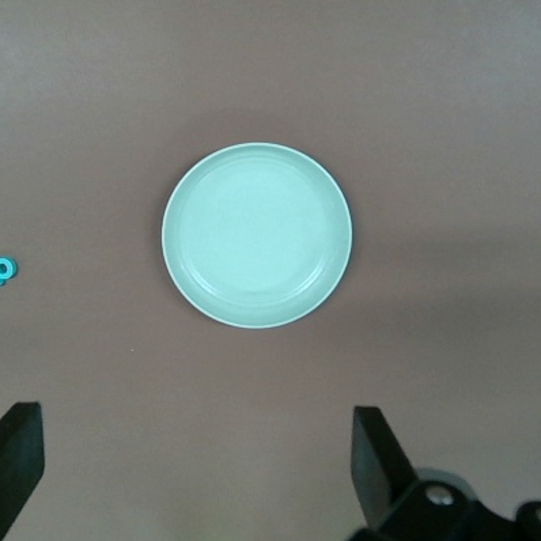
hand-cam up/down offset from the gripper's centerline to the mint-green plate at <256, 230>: Up 0.3 inches.
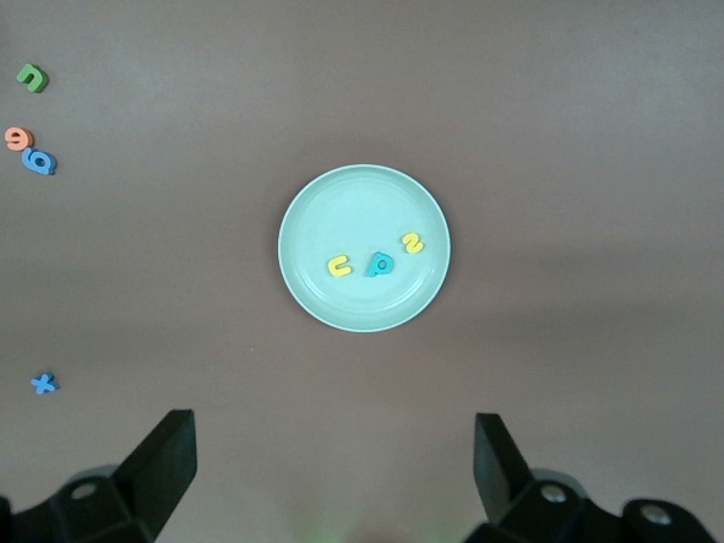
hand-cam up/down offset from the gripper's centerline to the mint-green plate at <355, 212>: Up 2.3 inches.
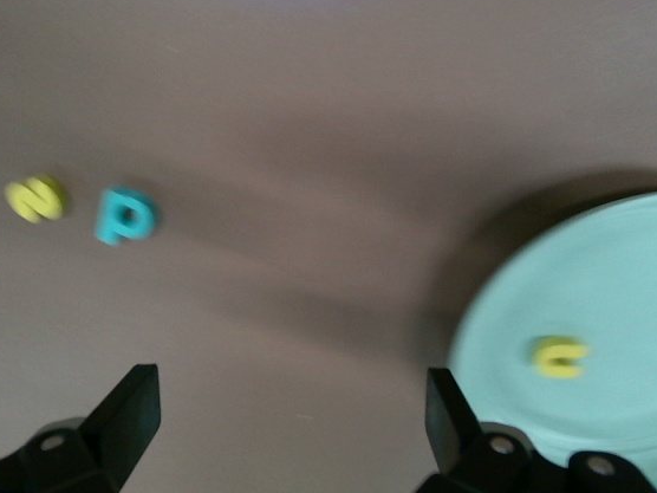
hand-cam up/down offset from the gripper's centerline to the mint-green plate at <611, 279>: Up 0.6 inches.
